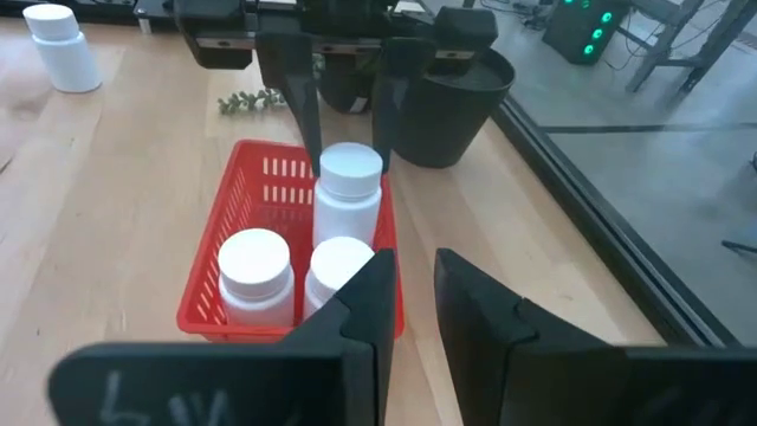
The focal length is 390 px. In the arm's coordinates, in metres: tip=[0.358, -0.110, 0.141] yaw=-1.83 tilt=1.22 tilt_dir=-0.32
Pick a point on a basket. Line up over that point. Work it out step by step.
Basket: pixel (264, 197)
Where the gripper would land: below the picture
Offset right in the picture ≈ -0.083 m
Offset up in the picture ≈ 0.170 m
Picture right, in the arm's axes = (cos(yaw), sin(yaw)) = (cos(-1.83), sin(-1.83)) = (-0.256, -0.967)
Picture up, in the arm's axes = (-sin(yaw), cos(yaw)) = (0.967, -0.256)
Move = offset right × picture right + offset up × picture up = -0.083 × (-0.256, -0.967) + 0.170 × (0.967, -0.256) = (0.186, 0.037) m
Goal = tip + move = (0.358, -0.110) + (0.186, 0.037) = (0.544, -0.073) m
Distance to move = √(0.186² + 0.037²) = 0.190 m
Lined up to begin with (within 0.02 m)? 0.190 ≥ 0.02, so no
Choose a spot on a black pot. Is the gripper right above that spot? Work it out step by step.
Black pot: pixel (451, 102)
Where the gripper would land: below the picture
Offset right in the picture ≈ 0.059 m
Offset up in the picture ≈ 0.237 m
Picture right, in the arm's axes = (cos(yaw), sin(yaw)) = (cos(-1.83), sin(-1.83)) = (-0.256, -0.967)
Picture up, in the arm's axes = (-sin(yaw), cos(yaw)) = (0.967, -0.256)
Move = offset right × picture right + offset up × picture up = 0.059 × (-0.256, -0.967) + 0.237 × (0.967, -0.256) = (0.214, -0.118) m
Goal = tip + move = (0.358, -0.110) + (0.214, -0.118) = (0.572, -0.228) m
Distance to move = √(0.214² + (-0.118)²) = 0.244 m
Lined up (within 0.02 m)? 0.244 ≥ 0.02, so no
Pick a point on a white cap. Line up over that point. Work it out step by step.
White cap: pixel (350, 160)
Where the gripper would land: below the picture
Offset right in the picture ≈ -0.020 m
Offset up in the picture ≈ 0.112 m
Picture right, in the arm's axes = (cos(yaw), sin(yaw)) = (cos(-1.83), sin(-1.83)) = (-0.256, -0.967)
Picture up, in the arm's axes = (-sin(yaw), cos(yaw)) = (0.967, -0.256)
Move = offset right × picture right + offset up × picture up = -0.020 × (-0.256, -0.967) + 0.112 × (0.967, -0.256) = (0.113, -0.009) m
Goal = tip + move = (0.358, -0.110) + (0.113, -0.009) = (0.471, -0.119) m
Distance to move = √(0.113² + (-0.009)²) = 0.113 m
Lined up to begin with (within 0.02 m)? 0.113 ≥ 0.02, so no
